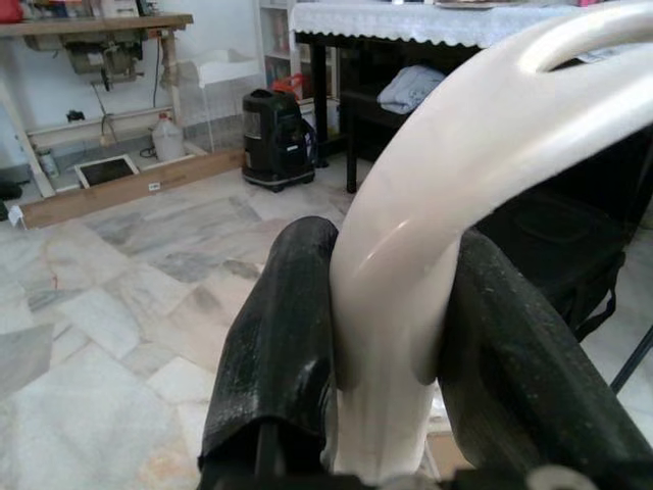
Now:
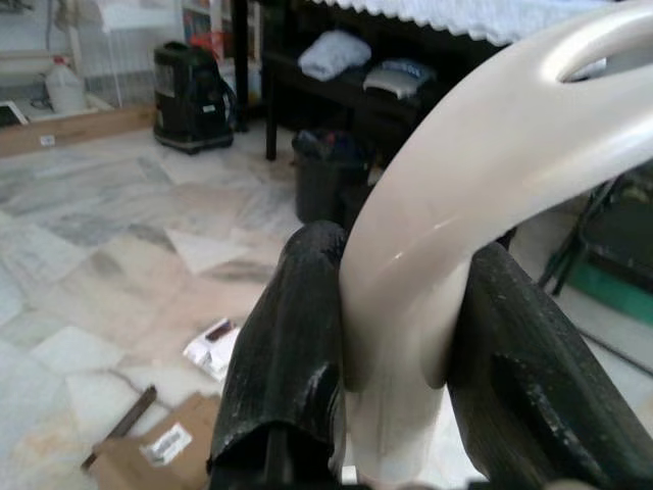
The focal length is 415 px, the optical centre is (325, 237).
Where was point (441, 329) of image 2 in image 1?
on the gripper
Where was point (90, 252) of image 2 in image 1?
[192, 288]
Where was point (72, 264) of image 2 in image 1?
[178, 299]
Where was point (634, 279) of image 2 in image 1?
out of view
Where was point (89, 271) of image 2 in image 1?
[192, 305]
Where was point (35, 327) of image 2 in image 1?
[150, 357]
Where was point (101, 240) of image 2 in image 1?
[201, 276]
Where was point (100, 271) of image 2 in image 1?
[201, 305]
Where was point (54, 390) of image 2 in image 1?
[167, 417]
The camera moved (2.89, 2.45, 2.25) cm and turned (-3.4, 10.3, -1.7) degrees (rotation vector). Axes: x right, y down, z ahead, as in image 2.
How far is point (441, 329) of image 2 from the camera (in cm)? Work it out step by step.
Match in image 1: it moves with the camera, so can't triangulate
Depth ≈ 6.6 cm
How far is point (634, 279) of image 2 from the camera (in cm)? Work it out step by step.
Match in image 1: out of view, so can't triangulate
Depth ≈ 79.9 cm
